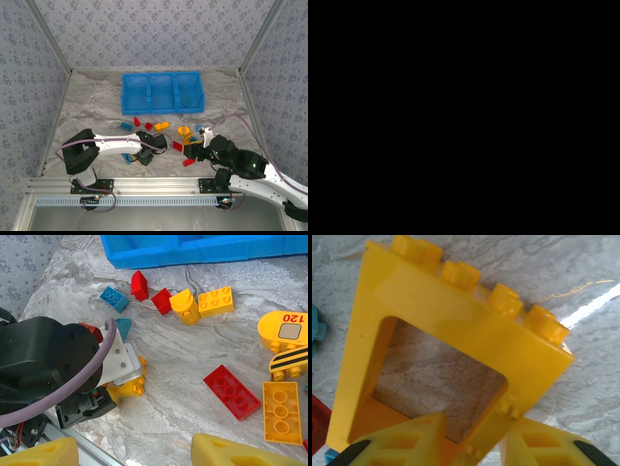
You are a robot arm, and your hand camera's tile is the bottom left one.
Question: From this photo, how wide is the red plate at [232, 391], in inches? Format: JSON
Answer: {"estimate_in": 1.2}

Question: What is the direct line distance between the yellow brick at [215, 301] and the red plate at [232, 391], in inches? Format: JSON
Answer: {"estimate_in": 5.4}

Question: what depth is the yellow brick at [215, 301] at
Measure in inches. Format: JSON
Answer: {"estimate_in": 12.3}

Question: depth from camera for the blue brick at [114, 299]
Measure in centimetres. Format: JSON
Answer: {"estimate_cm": 43.7}

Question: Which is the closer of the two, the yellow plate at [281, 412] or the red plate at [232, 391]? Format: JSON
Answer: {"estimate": "yellow plate"}

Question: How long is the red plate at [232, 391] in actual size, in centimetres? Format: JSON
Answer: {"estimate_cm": 6.5}

